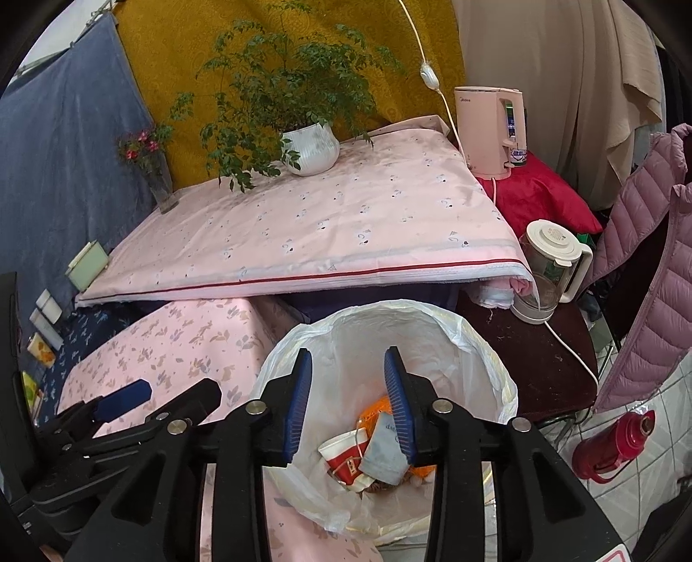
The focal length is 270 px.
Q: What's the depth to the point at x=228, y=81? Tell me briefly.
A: Estimated at 636 millimetres.
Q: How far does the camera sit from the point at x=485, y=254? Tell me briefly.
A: Roughly 302 millimetres from the viewpoint.
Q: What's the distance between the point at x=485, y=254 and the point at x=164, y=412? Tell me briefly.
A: Looks like 344 millimetres.
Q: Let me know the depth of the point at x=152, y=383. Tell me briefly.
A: 320 millimetres.
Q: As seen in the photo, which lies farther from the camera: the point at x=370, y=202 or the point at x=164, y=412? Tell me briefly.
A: I think the point at x=370, y=202.
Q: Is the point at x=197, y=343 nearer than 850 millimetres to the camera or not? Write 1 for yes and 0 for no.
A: 1
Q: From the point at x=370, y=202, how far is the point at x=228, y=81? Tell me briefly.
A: I'd say 731 millimetres.
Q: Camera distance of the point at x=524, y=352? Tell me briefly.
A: Approximately 486 millimetres.
